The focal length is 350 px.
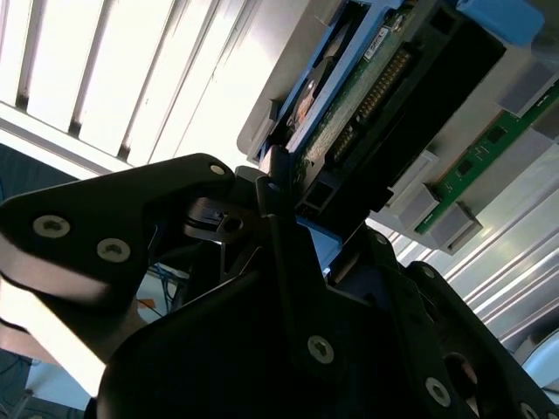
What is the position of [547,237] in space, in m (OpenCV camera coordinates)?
(0.245, 0.027, 0.311)

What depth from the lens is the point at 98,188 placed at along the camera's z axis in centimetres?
8.2

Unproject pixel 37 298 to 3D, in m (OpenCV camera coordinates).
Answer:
(-0.045, 0.017, 0.064)

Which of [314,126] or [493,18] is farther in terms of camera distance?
[314,126]

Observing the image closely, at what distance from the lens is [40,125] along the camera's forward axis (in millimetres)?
267

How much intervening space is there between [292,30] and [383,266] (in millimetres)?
184

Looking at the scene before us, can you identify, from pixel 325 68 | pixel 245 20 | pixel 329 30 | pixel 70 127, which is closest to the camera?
pixel 325 68

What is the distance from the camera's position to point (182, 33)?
0.757 ft

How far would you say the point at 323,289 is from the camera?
0.081 meters

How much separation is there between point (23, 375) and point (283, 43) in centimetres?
226.5

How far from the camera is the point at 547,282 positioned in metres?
0.339

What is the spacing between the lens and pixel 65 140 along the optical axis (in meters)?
0.273

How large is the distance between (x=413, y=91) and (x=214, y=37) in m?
0.177

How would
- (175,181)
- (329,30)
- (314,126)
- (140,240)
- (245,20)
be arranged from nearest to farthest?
(140,240) < (175,181) < (314,126) < (329,30) < (245,20)

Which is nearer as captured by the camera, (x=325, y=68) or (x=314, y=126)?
(x=314, y=126)

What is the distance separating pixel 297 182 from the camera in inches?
5.02

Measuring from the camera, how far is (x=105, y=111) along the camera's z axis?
0.856 feet

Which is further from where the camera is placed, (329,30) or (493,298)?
(493,298)

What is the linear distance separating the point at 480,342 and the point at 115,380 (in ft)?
0.313

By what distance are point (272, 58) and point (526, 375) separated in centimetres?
21.9

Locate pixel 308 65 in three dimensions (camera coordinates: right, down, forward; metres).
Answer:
(0.019, -0.090, 0.218)

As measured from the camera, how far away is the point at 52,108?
261mm

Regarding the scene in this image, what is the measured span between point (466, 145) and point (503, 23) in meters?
0.194
